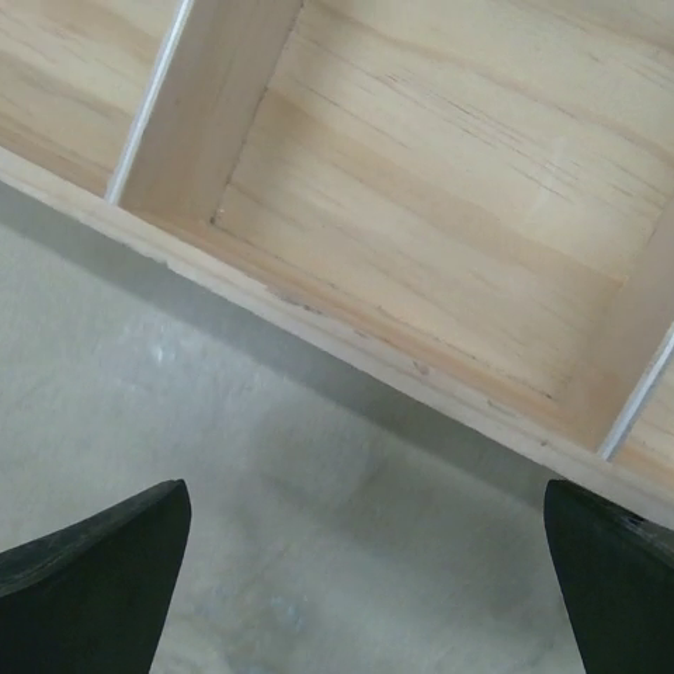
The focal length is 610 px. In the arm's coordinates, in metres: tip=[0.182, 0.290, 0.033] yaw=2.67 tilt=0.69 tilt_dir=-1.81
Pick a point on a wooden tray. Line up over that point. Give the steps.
Wooden tray: pixel (459, 179)
Going straight down, the gripper lands at: (380, 467)
Offset right in the picture ≈ 0.021 m
Offset up in the picture ≈ 0.078 m
Picture right, in the arm's axes = (cos(yaw), sin(yaw)) = (cos(2.67), sin(2.67)) = (-0.891, 0.454)
Picture up, in the arm's axes = (-sin(yaw), cos(yaw)) = (-0.454, -0.891)
Move = offset right * picture right + offset up * picture up = 0.021 * (-0.891, 0.454) + 0.078 * (-0.454, -0.891) = (-0.054, -0.060) m
Target = tip + move = (0.182, 0.290) + (-0.054, -0.060) = (0.128, 0.230) m
Distance to move = sqrt((-0.054)^2 + (-0.060)^2) = 0.081 m
Lined up before the move (within 0.02 m)? 0.081 >= 0.02, so no
